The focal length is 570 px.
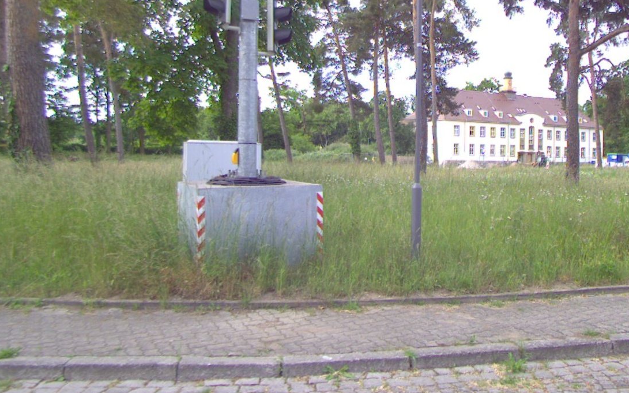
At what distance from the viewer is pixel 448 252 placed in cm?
675

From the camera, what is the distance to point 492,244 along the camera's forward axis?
276 inches

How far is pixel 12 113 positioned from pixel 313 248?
25.5 feet

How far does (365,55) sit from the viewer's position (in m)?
56.5

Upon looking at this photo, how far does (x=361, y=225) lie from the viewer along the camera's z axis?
7.65m

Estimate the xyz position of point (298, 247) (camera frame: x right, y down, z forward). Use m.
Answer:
(-0.15, 0.53, 6.28)

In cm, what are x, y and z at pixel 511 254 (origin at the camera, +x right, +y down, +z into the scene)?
(241, 69, 681)

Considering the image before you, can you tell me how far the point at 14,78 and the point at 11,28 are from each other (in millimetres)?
892

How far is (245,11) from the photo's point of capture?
6630 millimetres

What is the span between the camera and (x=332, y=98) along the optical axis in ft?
207

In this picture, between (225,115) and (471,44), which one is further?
(471,44)

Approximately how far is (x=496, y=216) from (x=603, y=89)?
44.7 ft

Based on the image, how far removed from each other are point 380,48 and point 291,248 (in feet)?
172

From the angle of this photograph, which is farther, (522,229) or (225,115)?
(225,115)

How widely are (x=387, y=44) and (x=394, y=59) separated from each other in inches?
306

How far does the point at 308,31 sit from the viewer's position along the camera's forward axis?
68.9 feet

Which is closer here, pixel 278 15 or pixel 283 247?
pixel 283 247

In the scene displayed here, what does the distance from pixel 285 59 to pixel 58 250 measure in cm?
1658

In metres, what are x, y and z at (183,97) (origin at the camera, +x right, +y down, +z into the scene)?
(-4.53, -3.36, 20.21)

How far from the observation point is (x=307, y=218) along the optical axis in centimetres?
649

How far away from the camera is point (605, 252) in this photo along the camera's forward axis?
6.71 m

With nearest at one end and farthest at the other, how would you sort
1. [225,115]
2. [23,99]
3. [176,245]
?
[176,245] → [23,99] → [225,115]

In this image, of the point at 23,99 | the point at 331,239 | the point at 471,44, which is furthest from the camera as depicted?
the point at 471,44
